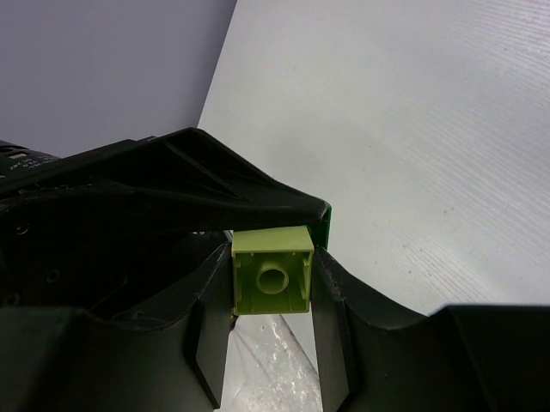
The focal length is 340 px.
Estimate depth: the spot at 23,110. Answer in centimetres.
57.2

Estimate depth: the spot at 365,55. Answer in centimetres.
37.4

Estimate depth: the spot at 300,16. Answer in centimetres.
45.8

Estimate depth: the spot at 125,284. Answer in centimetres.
15.8

